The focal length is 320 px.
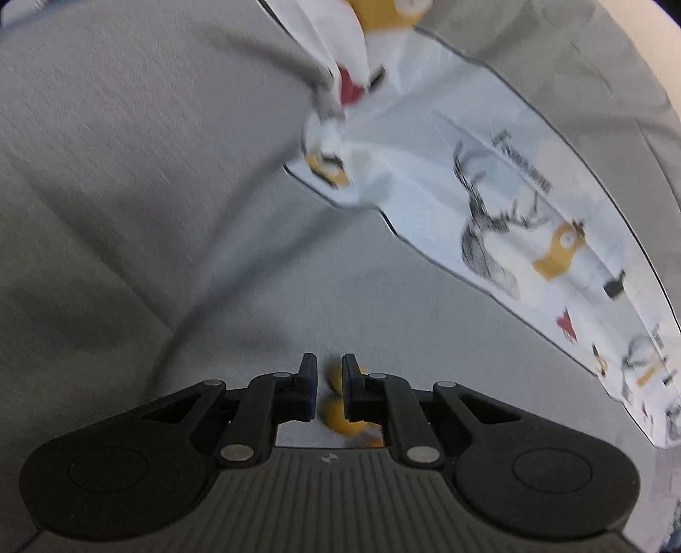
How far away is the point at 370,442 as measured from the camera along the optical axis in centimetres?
21.5

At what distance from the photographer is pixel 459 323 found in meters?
0.324

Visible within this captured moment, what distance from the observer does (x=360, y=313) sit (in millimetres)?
271

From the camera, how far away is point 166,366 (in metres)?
0.180

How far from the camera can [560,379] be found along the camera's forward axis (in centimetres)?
37.4

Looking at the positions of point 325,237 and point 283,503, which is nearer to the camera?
point 283,503

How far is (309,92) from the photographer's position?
0.197m

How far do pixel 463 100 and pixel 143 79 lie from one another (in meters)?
0.377

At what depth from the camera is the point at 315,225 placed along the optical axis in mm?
287

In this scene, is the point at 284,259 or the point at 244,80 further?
the point at 284,259

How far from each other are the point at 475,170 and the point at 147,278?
16.94 inches

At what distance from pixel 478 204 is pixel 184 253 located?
411 millimetres

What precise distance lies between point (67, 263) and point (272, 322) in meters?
0.171

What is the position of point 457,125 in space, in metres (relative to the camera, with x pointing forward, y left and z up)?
(0.353, -0.162, 0.209)

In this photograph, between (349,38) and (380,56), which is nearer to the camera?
(349,38)

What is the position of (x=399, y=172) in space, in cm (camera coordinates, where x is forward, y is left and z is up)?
(39.1, -8.6, 14.9)

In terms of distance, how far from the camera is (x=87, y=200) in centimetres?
6.8

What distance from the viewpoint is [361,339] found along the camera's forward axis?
0.851ft

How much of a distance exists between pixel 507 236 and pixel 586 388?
12.28 inches

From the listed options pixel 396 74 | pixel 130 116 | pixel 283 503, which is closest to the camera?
pixel 283 503

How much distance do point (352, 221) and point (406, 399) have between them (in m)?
0.234

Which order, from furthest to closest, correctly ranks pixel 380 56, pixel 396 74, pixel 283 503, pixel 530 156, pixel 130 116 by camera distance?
pixel 530 156
pixel 396 74
pixel 380 56
pixel 130 116
pixel 283 503

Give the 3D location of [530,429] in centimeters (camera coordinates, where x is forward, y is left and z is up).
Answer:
(6.1, -4.9, -3.5)
